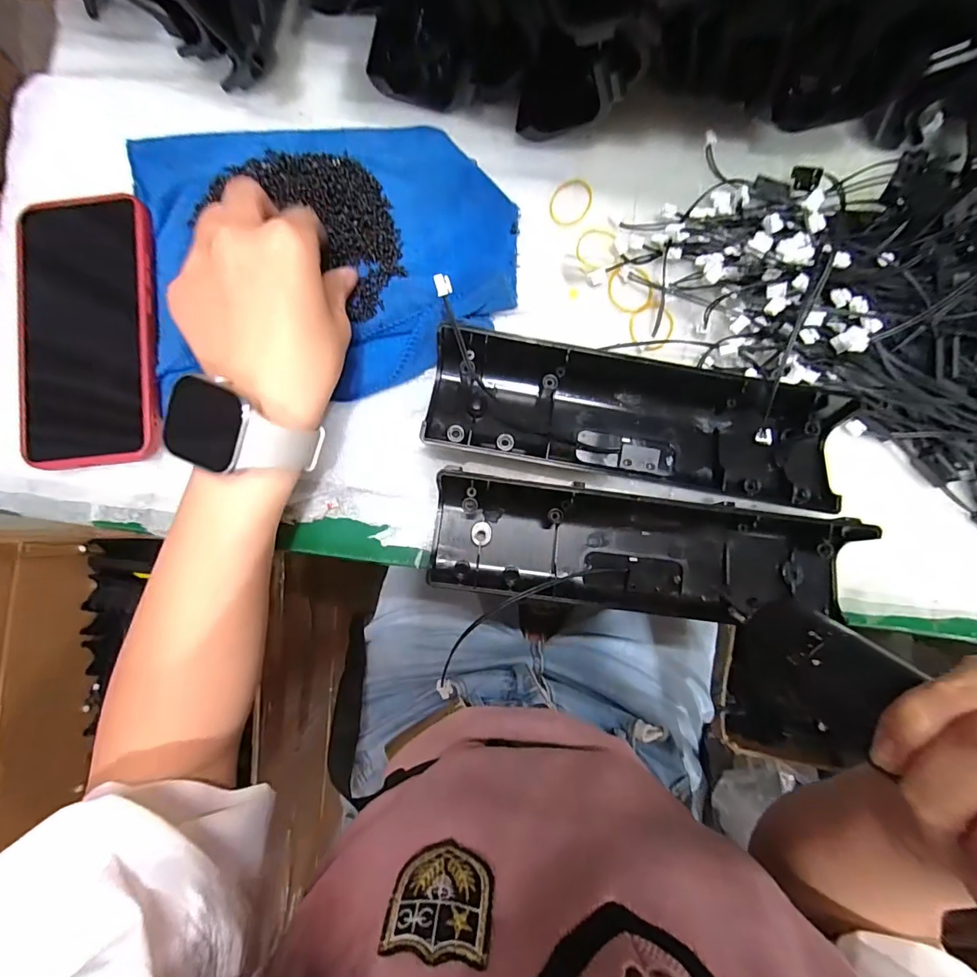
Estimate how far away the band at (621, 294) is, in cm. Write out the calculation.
Edge pixels: (607, 272), (653, 306)
Physical size ~ 3.7 cm
Apparent size = sqrt((653 - 607)**2 + (306 - 272)**2) = 57 px
Focal length ~ 470 px
Depth = focal length * physical size / apparent size = 470 * 3.7 / 57 = 30.5 cm
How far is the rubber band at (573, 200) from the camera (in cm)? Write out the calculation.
Edge pixels: (570, 179), (570, 227)
Physical size ~ 3.1 cm
Apparent size = 227 - 179 = 48 px
Depth = focal length * physical size / apparent size = 470 * 3.1 / 48 = 30.4 cm
